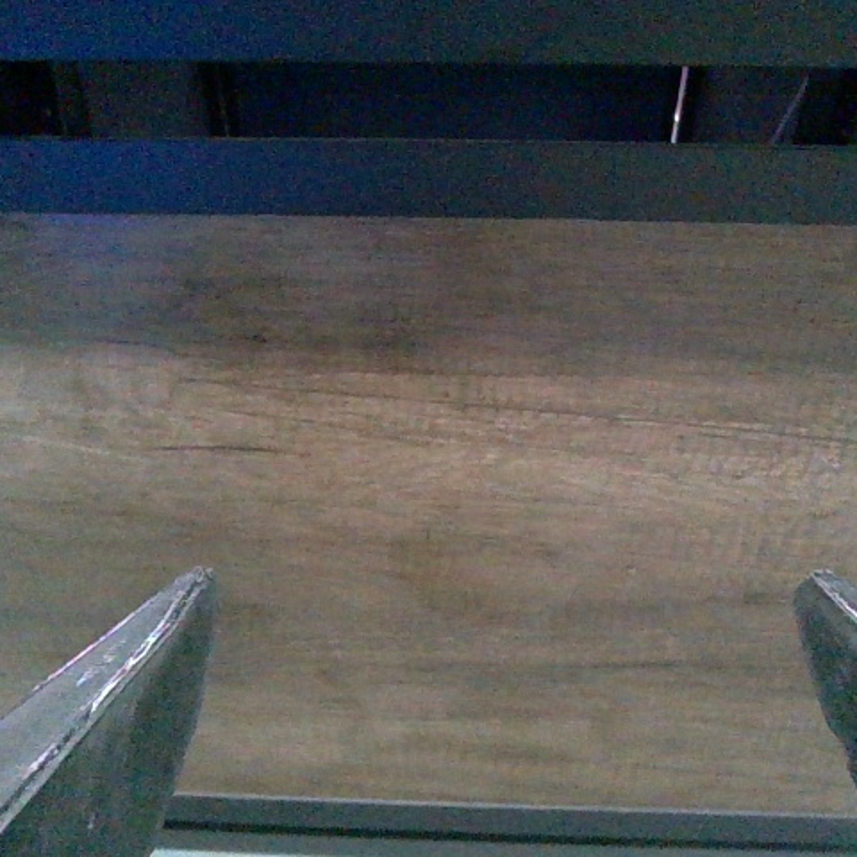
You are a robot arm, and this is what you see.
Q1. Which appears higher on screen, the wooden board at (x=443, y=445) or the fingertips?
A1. The wooden board at (x=443, y=445) is higher in the picture.

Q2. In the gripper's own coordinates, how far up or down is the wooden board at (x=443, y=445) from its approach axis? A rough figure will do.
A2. Move the gripper 4 inches down.

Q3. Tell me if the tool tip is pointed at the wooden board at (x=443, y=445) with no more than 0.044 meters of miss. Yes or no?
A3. No.

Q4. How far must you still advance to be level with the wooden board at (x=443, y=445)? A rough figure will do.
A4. 8 inches along the approach axis.

